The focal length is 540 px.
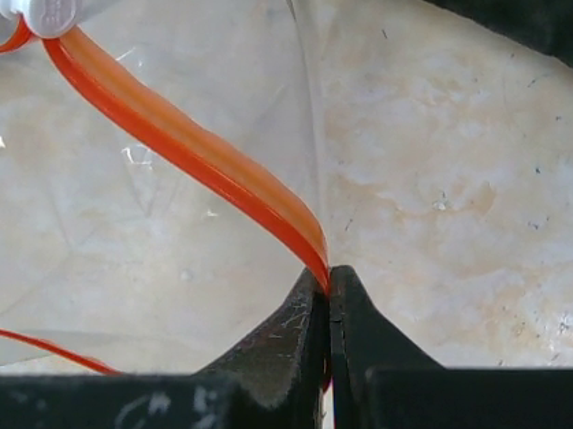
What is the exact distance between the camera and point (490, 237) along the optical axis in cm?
31.6

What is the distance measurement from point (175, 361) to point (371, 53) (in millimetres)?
238

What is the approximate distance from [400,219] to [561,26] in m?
0.142

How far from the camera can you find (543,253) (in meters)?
0.307

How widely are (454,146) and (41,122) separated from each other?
29.0 cm

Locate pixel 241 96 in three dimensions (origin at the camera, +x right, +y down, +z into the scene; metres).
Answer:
(-0.030, -0.082, 0.375)

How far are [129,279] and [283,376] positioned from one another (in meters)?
0.314

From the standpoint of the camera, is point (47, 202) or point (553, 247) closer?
point (553, 247)

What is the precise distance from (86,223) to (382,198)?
20.5 cm

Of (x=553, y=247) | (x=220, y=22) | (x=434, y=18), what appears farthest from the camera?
(x=220, y=22)

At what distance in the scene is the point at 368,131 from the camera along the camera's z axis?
34.2cm

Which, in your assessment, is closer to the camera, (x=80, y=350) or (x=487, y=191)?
(x=487, y=191)

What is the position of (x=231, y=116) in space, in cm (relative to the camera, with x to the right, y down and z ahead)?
(-3.7, -6.8, 37.6)

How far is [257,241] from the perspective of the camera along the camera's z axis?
0.353 m

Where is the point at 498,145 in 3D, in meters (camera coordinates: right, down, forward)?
(0.132, -0.043, 0.321)

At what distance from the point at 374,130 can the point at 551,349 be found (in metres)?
0.171

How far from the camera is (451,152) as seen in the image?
328 mm

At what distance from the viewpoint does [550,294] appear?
30.4 centimetres

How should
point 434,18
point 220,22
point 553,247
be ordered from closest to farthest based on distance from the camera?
1. point 553,247
2. point 434,18
3. point 220,22

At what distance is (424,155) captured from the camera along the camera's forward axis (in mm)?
332

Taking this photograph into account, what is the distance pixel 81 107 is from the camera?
393mm

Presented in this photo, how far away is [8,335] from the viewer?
1.296 ft

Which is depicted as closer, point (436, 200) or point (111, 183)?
point (436, 200)
